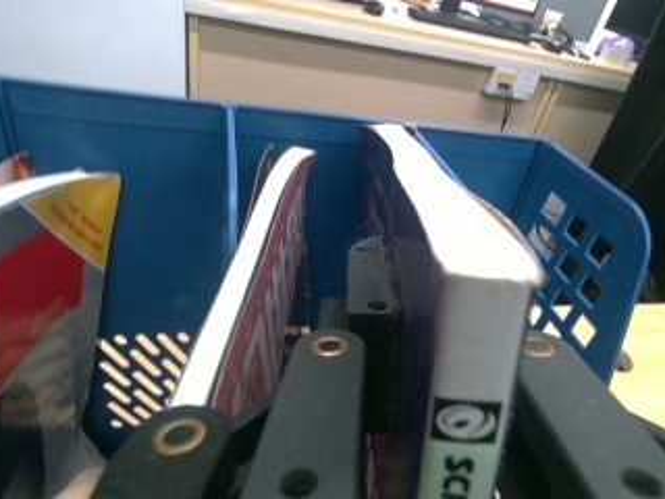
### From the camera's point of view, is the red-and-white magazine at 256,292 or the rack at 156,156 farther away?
rack

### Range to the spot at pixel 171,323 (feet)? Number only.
0.8

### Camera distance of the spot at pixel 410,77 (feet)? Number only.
4.6

